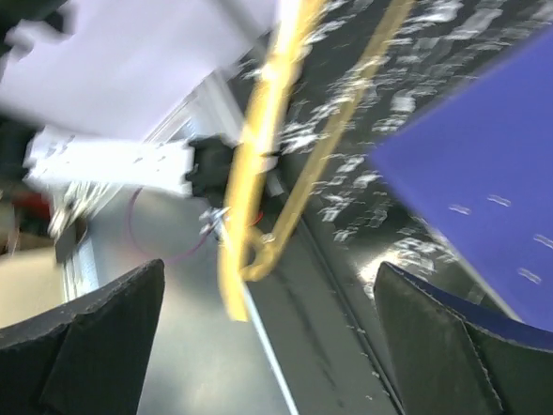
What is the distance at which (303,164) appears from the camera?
57.3 centimetres

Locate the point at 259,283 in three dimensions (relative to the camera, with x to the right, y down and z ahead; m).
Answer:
(-0.026, 0.114, 0.551)

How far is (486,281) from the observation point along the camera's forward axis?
333mm

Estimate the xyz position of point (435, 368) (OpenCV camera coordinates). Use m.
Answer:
(0.040, 0.041, 0.091)

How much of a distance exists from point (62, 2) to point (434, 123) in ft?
1.19

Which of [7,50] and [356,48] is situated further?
[356,48]

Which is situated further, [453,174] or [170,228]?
[170,228]

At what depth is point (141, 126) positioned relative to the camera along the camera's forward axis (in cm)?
78.7

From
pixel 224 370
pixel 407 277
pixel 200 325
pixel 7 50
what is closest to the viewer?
pixel 407 277

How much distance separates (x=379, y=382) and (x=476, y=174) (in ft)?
0.85

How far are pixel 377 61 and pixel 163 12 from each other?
368 millimetres

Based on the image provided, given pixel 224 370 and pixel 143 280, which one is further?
pixel 224 370

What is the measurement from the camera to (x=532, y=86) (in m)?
0.39

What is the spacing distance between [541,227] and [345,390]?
0.28 meters

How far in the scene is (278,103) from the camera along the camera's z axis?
0.22 m

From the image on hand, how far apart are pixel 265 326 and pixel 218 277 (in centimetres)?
12.4

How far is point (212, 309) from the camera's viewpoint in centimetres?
58.9

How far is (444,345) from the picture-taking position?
8.7 centimetres

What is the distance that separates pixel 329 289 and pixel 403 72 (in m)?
0.32

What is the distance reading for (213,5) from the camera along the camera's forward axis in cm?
64.8

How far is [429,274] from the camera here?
1.420 ft

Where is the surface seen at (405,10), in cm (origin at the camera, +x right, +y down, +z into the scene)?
(19.0, -29.1, 55.0)

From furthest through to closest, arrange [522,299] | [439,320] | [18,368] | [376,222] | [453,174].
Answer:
1. [376,222]
2. [453,174]
3. [522,299]
4. [439,320]
5. [18,368]
